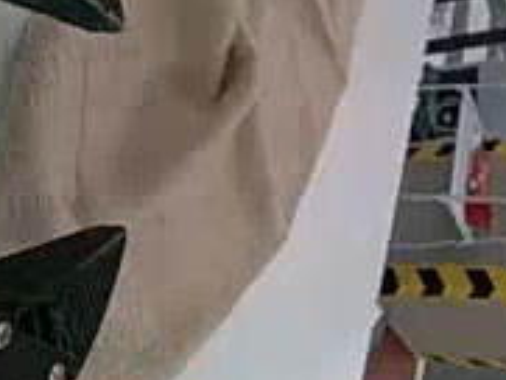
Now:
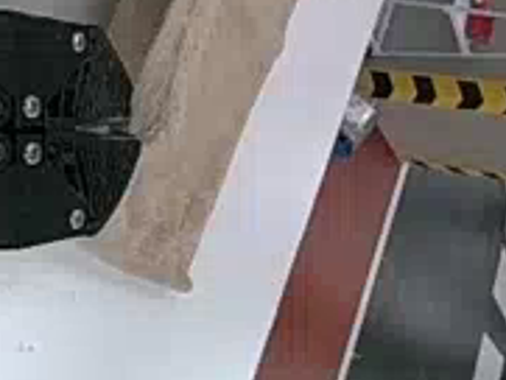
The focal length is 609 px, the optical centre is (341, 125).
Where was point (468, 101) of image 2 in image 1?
[479, 290]
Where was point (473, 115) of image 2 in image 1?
[487, 304]
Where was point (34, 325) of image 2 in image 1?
out of view
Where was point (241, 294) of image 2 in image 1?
out of view
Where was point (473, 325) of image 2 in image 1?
out of view
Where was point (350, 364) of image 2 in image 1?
out of view
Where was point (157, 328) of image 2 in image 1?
out of view
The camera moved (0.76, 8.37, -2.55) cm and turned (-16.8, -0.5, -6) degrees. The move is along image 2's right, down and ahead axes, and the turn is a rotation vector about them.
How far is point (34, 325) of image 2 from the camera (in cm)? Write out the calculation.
Same point in image 1: out of view, so can't triangulate
Estimated depth ≈ 35.3 cm
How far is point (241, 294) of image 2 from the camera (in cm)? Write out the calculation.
Same point in image 1: out of view, so can't triangulate
Estimated depth ≈ 53.8 cm
